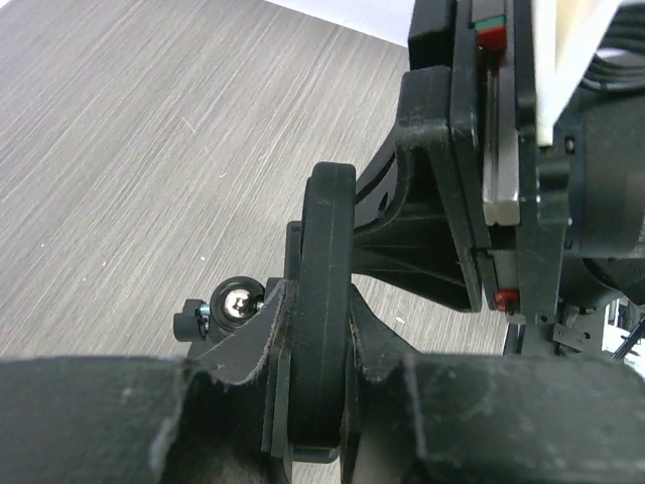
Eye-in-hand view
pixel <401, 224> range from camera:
14.1cm
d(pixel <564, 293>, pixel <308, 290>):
34.7cm
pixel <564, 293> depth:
35.4cm
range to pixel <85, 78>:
46.5cm
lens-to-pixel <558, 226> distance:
8.1cm
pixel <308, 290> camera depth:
8.9cm
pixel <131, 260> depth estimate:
37.1cm
